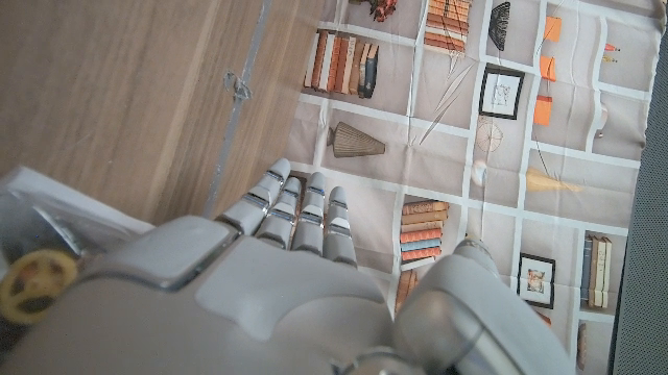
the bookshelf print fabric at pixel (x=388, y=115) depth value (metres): 0.55
